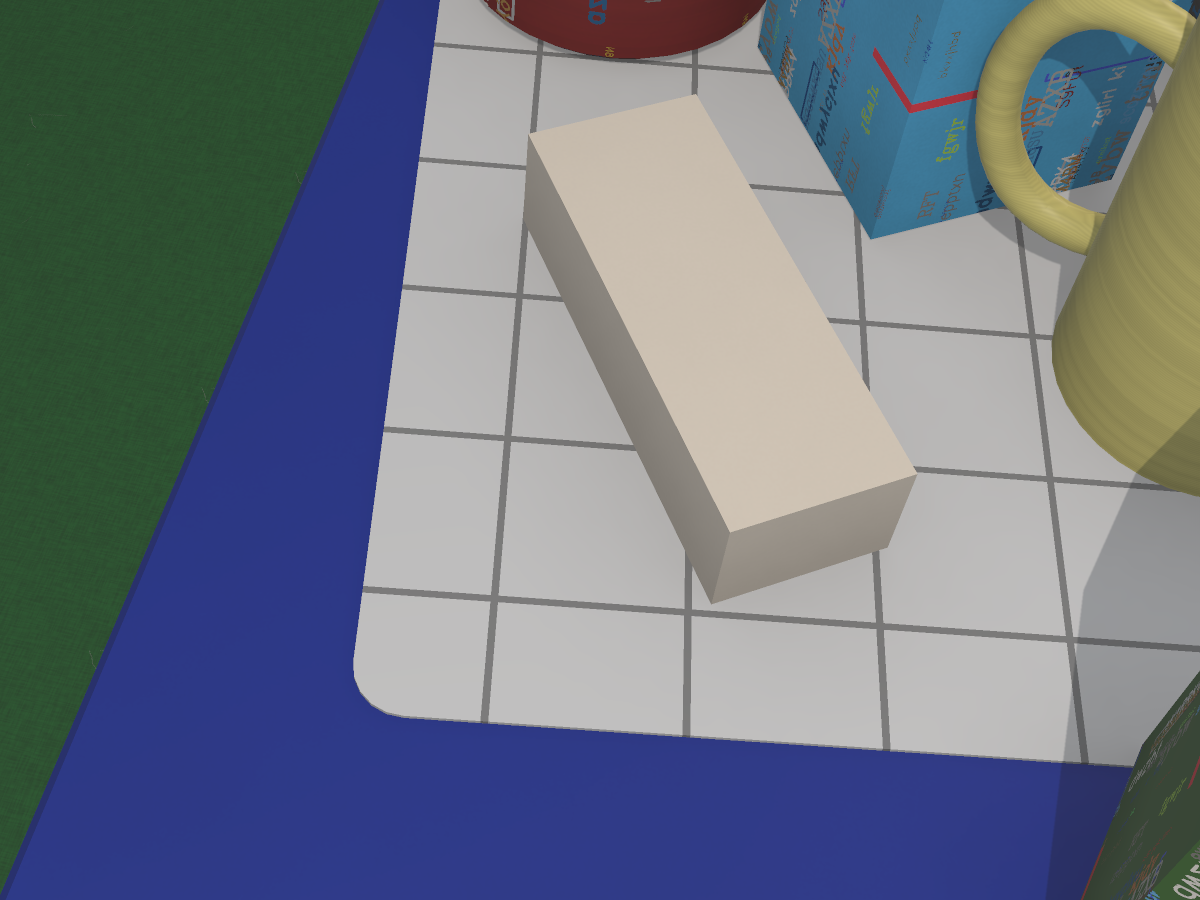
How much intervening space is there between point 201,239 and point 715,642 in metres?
1.107

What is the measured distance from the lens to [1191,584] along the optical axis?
379 millimetres

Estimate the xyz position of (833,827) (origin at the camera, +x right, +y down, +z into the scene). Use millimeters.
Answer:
(45, 73, 343)

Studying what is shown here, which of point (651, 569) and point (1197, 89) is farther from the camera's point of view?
point (651, 569)

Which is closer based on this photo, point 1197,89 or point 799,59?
point 1197,89

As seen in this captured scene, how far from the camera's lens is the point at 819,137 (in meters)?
0.438

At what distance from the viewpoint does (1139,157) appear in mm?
361

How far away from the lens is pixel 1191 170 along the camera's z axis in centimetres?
33.8

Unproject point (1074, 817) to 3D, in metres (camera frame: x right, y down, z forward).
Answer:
(0.093, 0.072, 0.348)

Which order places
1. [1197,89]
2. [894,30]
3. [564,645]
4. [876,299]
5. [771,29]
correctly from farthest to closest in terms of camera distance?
[771,29] → [876,299] → [894,30] → [564,645] → [1197,89]

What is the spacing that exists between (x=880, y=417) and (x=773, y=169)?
99mm

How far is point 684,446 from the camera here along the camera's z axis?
1.166ft

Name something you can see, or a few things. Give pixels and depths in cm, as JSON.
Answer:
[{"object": "block", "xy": [712, 348], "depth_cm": 36.8}]

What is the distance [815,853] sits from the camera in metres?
0.339

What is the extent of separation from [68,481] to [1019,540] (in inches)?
39.30

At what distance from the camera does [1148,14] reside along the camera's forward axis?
34.8 cm

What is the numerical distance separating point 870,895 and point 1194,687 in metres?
0.071

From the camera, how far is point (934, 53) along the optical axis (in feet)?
1.237
